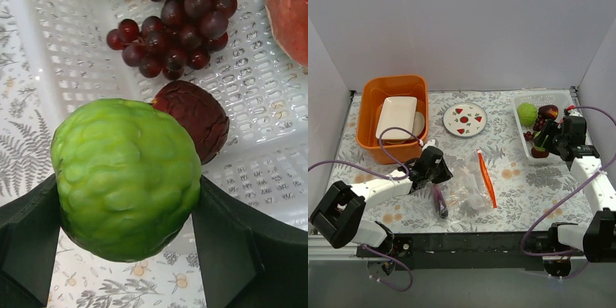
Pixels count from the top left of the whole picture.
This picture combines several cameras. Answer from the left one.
Question: Which side would I find the basket at pixel (270, 127) on relative to my fingers, left or right?
Answer: Right

Question: What side-to-side motion aligns the claw with the green fruit at pixel (124, 169)?
Answer: 1 millimeter to the left

Question: How far is the basket at pixel (270, 127) in front of your fingers, counting only the gripper's forward direction?
Answer: About 87 millimeters

